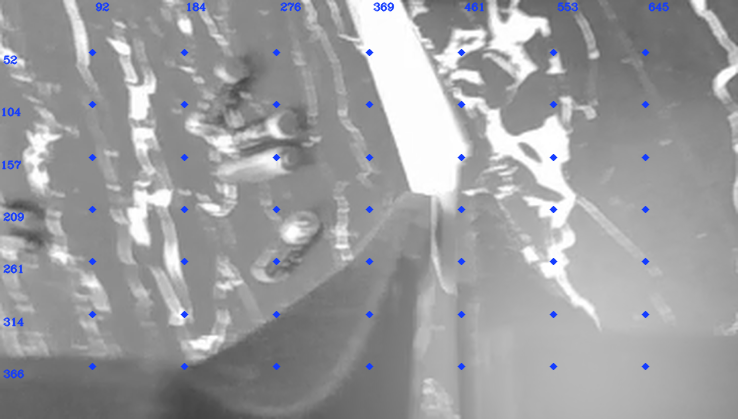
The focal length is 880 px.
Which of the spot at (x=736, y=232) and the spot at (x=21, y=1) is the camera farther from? the spot at (x=21, y=1)
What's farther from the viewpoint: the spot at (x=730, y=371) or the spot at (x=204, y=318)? the spot at (x=204, y=318)
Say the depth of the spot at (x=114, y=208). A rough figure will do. 47 cm
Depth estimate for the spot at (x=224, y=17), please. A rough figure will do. 33 cm
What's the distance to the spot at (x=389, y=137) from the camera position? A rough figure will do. 29 cm
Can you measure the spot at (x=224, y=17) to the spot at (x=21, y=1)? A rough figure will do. 18 cm
